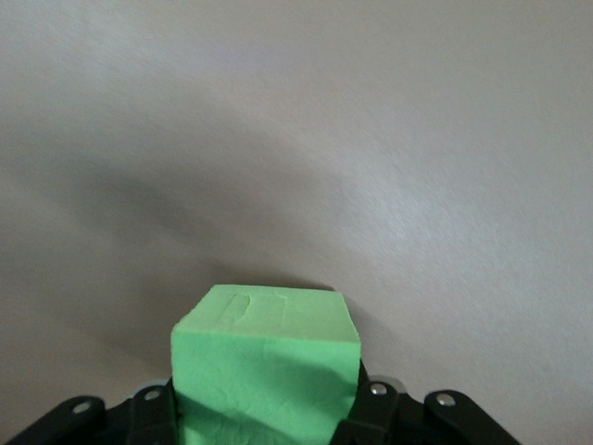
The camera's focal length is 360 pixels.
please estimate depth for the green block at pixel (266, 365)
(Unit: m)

0.111 m

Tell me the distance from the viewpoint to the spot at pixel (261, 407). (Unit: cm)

11.2 cm

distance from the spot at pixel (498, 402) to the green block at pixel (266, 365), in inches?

5.3 in

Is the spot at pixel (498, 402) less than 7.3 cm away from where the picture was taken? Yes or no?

no

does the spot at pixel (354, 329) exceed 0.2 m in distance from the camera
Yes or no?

no

